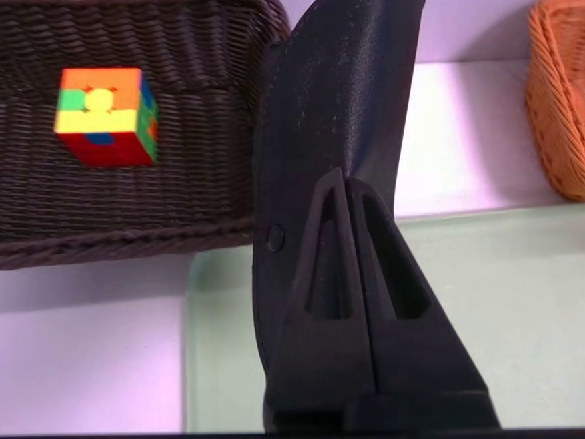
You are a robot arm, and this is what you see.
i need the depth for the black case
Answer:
4.7 inches
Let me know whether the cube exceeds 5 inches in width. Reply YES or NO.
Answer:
NO
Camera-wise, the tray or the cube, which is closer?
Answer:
The cube
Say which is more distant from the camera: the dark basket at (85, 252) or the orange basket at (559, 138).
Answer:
The orange basket
